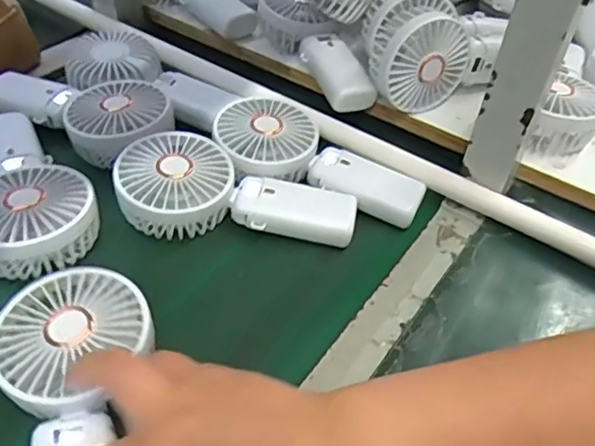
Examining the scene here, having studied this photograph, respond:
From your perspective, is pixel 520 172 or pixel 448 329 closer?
pixel 448 329

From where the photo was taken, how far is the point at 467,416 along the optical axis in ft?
0.878

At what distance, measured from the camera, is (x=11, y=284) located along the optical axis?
401 mm

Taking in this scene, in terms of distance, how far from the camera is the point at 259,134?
479mm

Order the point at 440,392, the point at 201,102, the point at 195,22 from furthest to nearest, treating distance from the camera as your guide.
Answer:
the point at 195,22
the point at 201,102
the point at 440,392

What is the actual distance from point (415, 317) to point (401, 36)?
23.5 centimetres

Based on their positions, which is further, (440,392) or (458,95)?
(458,95)

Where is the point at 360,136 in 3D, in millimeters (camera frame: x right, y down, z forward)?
(55, -76, 506)

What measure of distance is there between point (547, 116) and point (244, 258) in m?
0.270

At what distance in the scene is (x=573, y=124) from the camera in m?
0.465

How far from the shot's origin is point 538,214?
17.36 inches

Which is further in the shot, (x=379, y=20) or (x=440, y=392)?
(x=379, y=20)

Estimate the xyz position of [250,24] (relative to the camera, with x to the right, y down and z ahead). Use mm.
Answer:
(-49, -206, 602)

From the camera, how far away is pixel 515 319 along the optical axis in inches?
15.51

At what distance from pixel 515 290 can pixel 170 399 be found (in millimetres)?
254

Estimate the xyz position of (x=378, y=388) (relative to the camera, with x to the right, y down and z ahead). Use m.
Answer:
(0.040, 0.082, 0.285)

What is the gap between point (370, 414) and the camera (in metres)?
0.274

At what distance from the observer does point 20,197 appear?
0.408 metres

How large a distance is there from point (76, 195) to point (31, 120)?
136mm

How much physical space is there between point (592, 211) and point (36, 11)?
2.024 ft

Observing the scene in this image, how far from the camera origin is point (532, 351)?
299 millimetres

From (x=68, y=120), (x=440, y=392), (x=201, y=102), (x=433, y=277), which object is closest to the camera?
(x=440, y=392)

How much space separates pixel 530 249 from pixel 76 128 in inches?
14.81
